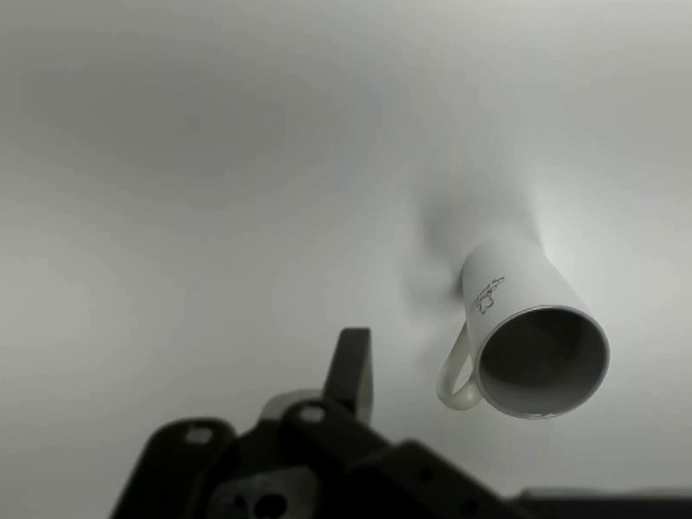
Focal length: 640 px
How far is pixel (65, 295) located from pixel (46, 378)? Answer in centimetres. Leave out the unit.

8.4

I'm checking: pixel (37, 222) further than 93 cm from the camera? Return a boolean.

False

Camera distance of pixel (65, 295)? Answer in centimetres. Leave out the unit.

52.1

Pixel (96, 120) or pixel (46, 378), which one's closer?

pixel (96, 120)

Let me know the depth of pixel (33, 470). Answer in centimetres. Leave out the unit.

59.9

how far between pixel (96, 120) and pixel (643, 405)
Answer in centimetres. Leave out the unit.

50.7

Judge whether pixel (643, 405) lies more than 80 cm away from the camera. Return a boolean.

False

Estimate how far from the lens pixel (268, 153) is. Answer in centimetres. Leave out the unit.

46.7

